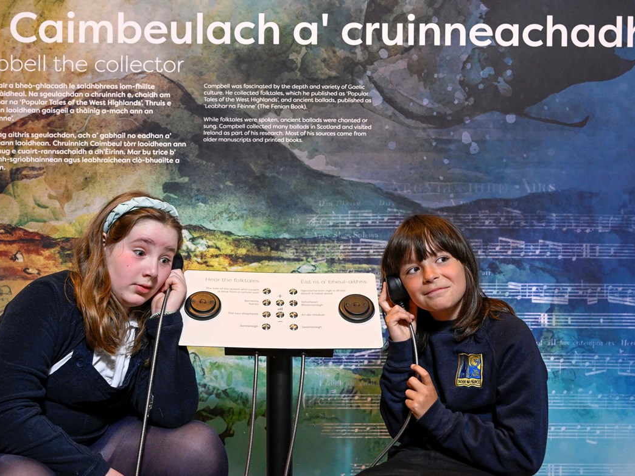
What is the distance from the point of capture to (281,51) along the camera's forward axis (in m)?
2.44

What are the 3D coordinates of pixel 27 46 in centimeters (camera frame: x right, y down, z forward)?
(-119, -79, 239)

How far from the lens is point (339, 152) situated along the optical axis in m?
2.45

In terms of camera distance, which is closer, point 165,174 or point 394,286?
point 394,286

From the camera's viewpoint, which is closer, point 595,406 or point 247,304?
point 247,304

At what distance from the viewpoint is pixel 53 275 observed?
1572mm

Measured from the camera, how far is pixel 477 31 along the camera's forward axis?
247 cm

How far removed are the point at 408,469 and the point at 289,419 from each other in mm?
353

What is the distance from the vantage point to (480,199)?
2483 millimetres

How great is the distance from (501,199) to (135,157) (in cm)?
154

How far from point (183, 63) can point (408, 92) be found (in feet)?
3.09

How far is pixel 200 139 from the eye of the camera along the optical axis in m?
2.43

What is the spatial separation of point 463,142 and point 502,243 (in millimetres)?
455

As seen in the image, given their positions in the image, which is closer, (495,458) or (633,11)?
(495,458)

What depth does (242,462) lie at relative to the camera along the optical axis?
248 cm

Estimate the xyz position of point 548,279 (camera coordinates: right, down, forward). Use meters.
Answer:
(0.97, 0.18, 2.49)

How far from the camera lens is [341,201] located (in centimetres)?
245

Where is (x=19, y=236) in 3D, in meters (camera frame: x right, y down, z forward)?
(-1.22, -0.01, 2.38)

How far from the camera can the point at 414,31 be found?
2465 mm

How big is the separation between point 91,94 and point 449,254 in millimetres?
1620

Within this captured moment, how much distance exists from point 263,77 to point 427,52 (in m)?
0.69
